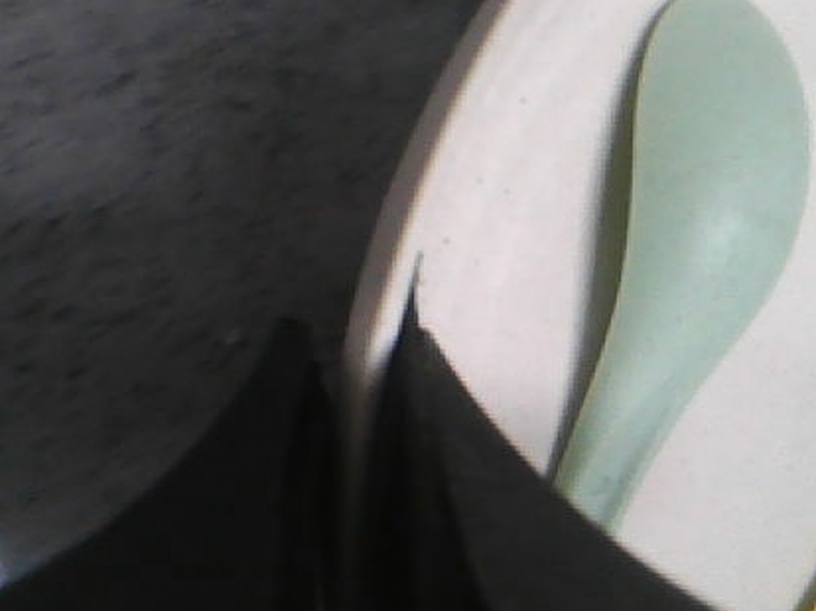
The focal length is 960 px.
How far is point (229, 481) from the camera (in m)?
0.081
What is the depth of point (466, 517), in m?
0.075
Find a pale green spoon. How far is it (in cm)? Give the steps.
Pixel: (722, 111)
Edge pixels: (656, 448), (749, 3)
Size in the image = √((749 − 656)² + (448 − 3)²) = 455 px
True size ≈ 8.5 cm
Depth = focal length × true size / size in the image = 960 × 8.5 / 455 = 17.9 cm
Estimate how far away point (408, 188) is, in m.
0.117
